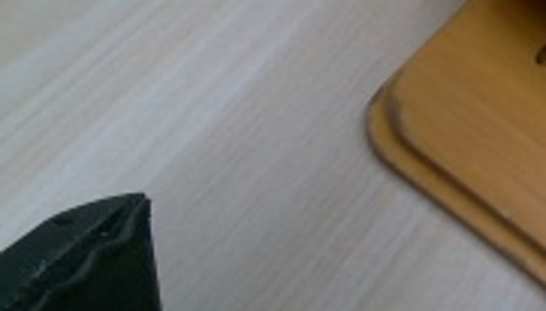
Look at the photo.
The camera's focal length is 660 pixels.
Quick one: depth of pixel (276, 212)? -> 0.151 meters, roughly.
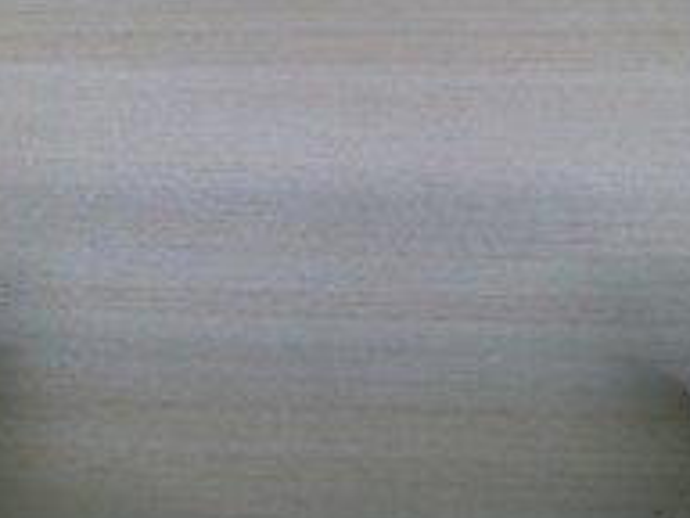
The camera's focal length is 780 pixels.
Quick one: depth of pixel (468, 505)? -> 0.110 meters, roughly.
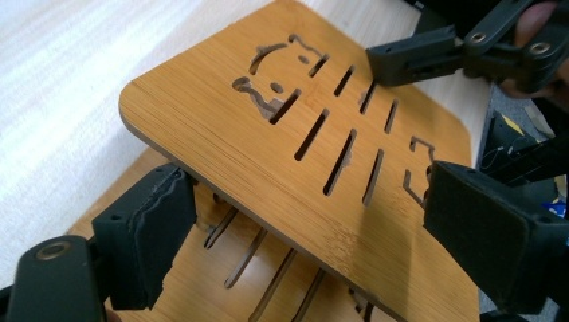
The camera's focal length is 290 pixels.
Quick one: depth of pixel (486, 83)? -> 0.212 meters, roughly.
